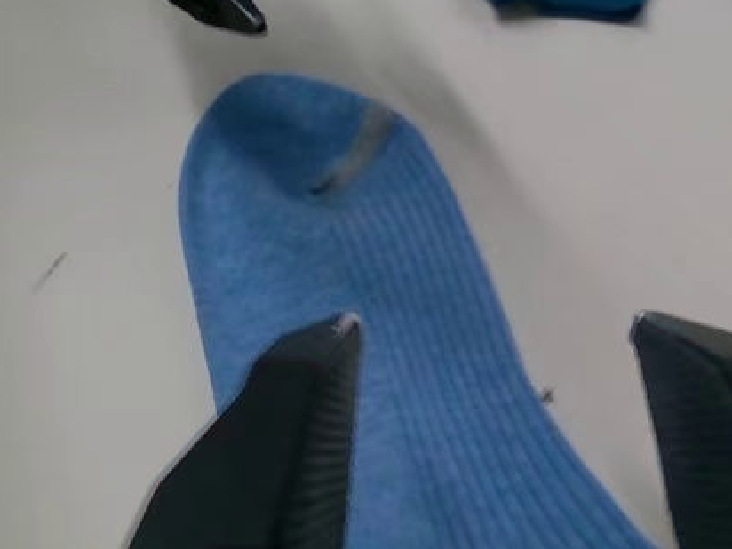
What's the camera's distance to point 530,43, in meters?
Depth: 0.273 meters.
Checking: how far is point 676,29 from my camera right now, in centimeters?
26.9 centimeters from the camera.
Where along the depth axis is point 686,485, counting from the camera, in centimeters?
Roughly 7.8 centimeters.
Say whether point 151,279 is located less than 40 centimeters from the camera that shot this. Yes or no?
yes
